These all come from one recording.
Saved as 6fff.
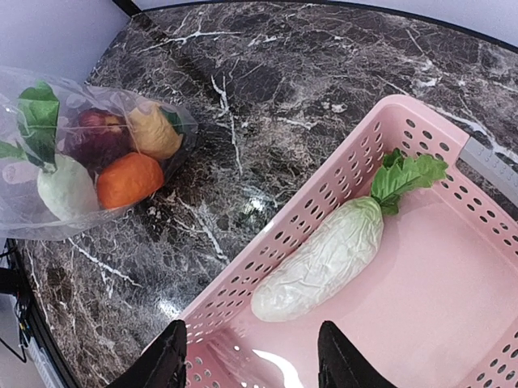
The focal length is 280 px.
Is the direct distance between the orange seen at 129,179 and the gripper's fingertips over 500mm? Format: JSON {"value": false}
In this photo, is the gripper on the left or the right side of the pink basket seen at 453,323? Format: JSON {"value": "left"}
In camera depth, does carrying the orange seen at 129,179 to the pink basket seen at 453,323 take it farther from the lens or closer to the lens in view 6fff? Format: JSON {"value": "closer"}
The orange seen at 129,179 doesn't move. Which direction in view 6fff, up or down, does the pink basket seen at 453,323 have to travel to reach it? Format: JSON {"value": "up"}
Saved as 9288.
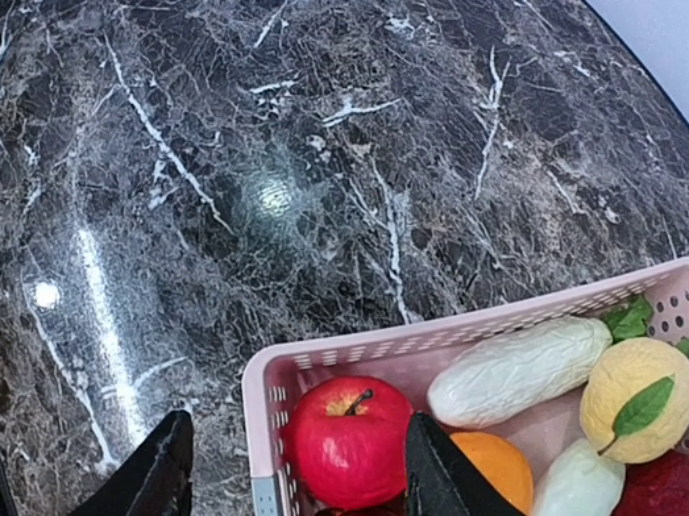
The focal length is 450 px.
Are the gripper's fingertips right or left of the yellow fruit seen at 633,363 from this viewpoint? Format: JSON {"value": "left"}
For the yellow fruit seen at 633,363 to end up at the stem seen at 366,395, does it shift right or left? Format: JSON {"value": "left"}
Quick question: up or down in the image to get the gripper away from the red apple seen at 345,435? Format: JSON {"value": "up"}
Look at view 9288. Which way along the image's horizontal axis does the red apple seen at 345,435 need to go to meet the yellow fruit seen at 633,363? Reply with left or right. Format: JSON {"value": "right"}
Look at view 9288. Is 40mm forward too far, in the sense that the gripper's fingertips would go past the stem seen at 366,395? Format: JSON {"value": false}
